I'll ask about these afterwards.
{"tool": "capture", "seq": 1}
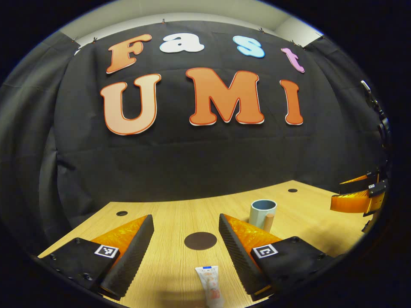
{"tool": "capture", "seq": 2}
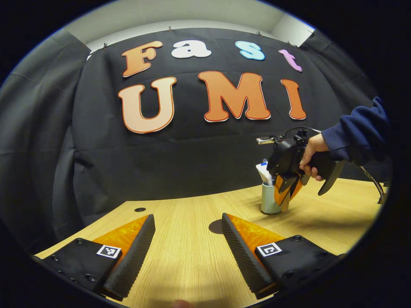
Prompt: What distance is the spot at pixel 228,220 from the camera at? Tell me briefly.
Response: Around 4.8 in.

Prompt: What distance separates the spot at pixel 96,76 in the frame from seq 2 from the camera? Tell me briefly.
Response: Around 19.5 in.

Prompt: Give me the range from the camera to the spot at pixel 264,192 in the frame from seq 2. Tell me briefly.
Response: 14.7 in, roughly.

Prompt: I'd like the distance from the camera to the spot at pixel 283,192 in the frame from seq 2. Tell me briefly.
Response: Looks like 11.7 in.

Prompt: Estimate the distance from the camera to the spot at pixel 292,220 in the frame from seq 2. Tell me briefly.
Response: Roughly 11.8 in from the viewpoint.

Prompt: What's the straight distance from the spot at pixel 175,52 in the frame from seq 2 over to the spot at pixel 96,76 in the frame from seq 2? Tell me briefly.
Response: Somewhere around 19.8 in.

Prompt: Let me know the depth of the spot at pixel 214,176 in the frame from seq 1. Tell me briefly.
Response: Roughly 25.4 in.

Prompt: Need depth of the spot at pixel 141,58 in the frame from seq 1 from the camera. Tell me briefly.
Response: 18.7 in.

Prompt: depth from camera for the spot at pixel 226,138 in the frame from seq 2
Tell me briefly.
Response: It's about 25.2 in away.

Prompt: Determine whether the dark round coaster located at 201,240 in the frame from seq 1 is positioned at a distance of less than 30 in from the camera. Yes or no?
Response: yes

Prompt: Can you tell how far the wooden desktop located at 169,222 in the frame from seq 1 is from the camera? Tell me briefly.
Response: About 17.1 in from the camera.

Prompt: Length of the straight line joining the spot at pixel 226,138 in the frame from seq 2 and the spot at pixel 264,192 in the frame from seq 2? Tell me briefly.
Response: I get 13.9 in.

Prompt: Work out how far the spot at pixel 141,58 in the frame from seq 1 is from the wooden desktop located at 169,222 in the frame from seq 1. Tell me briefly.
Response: It's about 33.8 in.

